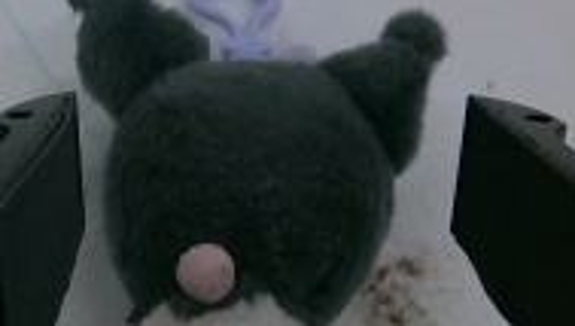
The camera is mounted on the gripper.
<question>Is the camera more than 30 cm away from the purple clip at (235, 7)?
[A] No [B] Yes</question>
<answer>[A]</answer>
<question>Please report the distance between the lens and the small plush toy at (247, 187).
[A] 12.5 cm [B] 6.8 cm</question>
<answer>[A]</answer>
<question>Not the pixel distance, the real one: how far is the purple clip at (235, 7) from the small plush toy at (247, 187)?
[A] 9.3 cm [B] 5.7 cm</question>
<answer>[A]</answer>
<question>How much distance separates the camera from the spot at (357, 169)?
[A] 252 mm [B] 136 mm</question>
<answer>[B]</answer>
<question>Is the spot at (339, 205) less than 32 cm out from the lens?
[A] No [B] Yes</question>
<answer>[B]</answer>
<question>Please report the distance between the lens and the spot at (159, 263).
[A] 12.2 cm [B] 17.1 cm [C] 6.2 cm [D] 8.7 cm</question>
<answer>[A]</answer>
